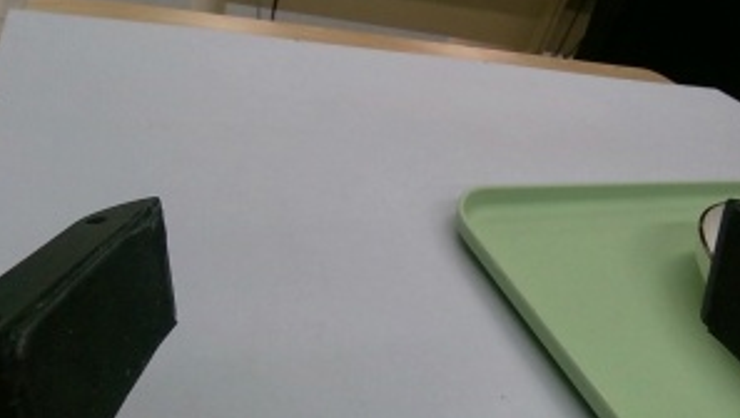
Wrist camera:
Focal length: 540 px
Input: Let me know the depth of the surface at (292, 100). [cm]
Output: 36.9
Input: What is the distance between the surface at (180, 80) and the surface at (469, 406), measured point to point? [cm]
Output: 27.1
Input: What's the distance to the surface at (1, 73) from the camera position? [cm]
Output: 30.8
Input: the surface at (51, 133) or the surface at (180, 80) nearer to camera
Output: surface at (51, 133)
